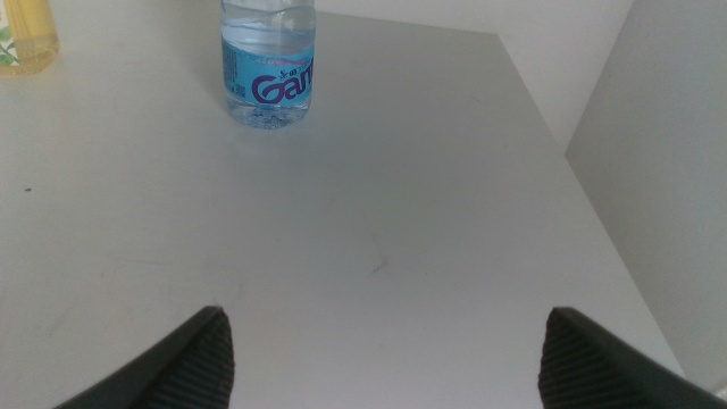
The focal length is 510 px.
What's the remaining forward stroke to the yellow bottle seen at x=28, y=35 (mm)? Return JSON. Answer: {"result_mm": 320}
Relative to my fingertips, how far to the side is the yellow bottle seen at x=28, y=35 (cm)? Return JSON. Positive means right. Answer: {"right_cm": -27.0}
